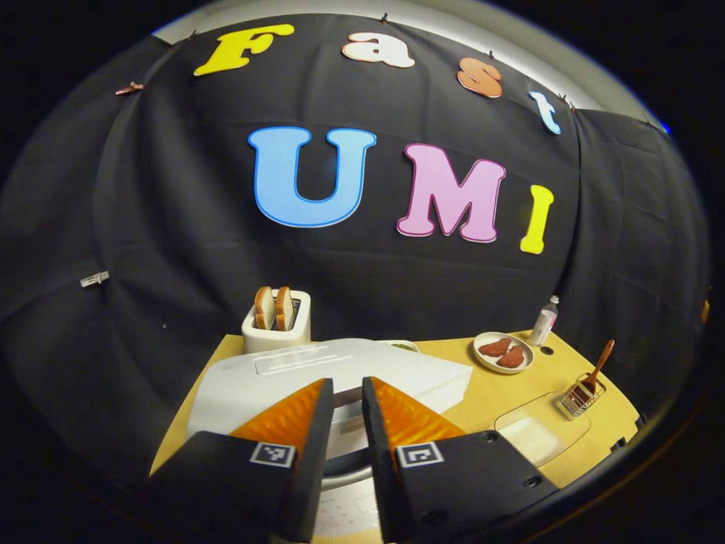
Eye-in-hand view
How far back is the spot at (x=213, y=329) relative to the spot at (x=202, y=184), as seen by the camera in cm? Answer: approx. 13.5 centimetres
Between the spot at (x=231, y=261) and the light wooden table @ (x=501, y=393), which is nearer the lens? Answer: the light wooden table @ (x=501, y=393)
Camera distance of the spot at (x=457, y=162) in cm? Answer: approx. 59.5 centimetres
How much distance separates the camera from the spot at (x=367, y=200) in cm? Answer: approx. 58.8 centimetres
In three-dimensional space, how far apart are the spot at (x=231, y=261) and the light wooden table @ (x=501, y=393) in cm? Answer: approx. 79.1 centimetres
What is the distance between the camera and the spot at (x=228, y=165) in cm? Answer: approx. 48.5 centimetres
